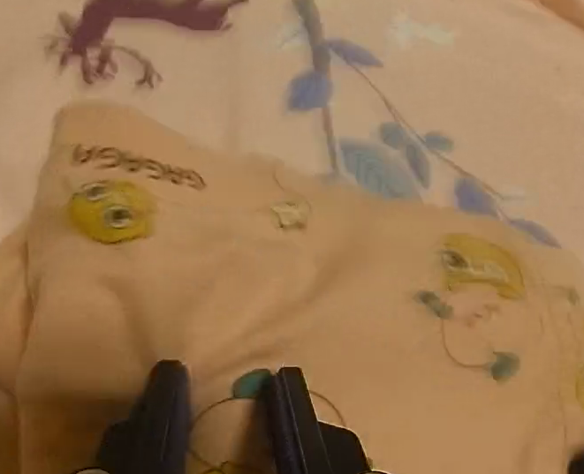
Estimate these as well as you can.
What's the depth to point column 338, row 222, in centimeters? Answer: 16
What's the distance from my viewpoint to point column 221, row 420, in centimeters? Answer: 11
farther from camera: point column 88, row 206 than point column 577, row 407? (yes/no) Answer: no
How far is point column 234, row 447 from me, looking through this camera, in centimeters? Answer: 11
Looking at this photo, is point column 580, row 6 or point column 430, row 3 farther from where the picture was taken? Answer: point column 580, row 6
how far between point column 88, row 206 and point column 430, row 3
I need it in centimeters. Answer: 30
